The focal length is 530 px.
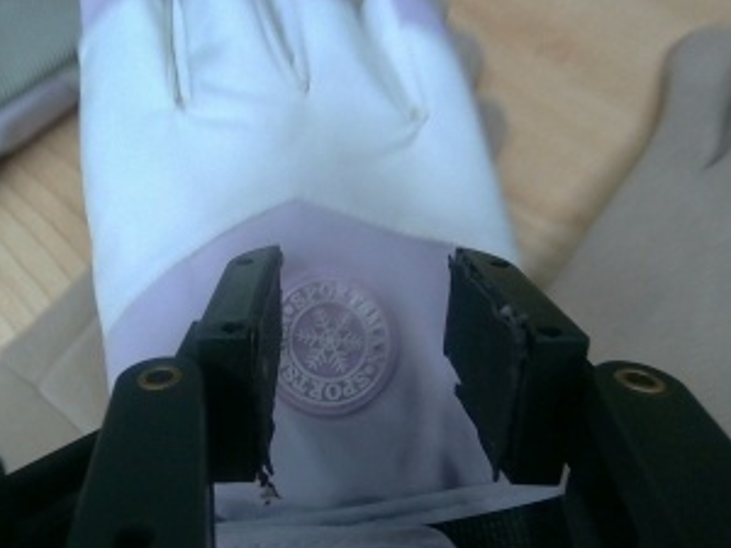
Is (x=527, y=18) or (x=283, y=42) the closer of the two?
(x=283, y=42)

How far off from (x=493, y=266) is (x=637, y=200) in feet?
0.34

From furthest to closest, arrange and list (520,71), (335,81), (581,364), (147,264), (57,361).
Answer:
(520,71) → (57,361) → (335,81) → (147,264) → (581,364)

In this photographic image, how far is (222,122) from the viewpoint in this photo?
0.11 meters

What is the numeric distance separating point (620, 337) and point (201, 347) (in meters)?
0.13

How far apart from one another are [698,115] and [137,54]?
18.0cm

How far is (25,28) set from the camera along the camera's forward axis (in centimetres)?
16.6

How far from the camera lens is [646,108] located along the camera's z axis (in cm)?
20.6

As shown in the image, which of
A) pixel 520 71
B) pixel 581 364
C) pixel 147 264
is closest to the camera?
pixel 581 364

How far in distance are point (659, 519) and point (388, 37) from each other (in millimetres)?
118

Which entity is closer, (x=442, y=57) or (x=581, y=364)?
(x=581, y=364)

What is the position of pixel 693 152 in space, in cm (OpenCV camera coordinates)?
(10.4, -3.9, 17.9)

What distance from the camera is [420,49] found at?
130 millimetres

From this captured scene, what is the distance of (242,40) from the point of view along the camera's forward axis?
4.58 inches

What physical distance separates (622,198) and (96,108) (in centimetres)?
15.3

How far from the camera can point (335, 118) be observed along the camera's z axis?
0.11m

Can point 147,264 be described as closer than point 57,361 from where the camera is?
Yes

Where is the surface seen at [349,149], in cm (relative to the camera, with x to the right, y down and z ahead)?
(-0.4, -2.6, 11.0)

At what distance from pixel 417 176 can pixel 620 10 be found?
0.17m

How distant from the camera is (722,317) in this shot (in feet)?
0.52

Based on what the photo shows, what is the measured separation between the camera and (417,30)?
0.13 metres

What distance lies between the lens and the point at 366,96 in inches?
4.64

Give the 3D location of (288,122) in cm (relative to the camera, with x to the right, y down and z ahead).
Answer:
(-1.6, -3.2, 10.9)
